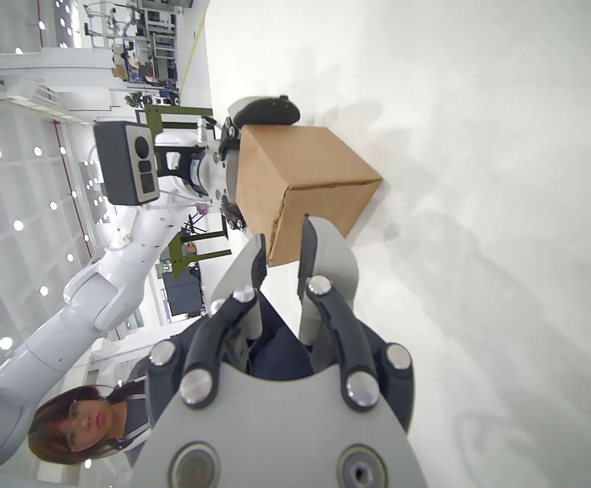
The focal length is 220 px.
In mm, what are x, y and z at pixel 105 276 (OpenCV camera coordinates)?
(-311, 73, 369)

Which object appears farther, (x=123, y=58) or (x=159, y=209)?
(x=123, y=58)

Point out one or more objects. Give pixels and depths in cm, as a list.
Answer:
- carton (304,176): 13.8 cm

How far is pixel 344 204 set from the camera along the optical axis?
161 mm

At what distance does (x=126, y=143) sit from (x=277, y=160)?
119 mm

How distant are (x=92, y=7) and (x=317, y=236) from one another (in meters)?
6.927

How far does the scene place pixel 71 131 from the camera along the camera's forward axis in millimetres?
5334

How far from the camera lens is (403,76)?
130 millimetres

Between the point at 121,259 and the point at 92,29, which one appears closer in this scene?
the point at 121,259

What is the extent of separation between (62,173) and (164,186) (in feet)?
25.347

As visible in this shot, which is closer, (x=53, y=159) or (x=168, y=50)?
(x=168, y=50)

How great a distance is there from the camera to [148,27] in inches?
151.70

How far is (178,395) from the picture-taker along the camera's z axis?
5.5 cm

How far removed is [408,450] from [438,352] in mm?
129

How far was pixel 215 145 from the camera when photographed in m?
0.231

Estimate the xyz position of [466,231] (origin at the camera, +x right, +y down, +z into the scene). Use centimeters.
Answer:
(9.9, -0.1, 11.6)

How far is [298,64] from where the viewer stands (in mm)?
218

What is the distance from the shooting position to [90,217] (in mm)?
5676
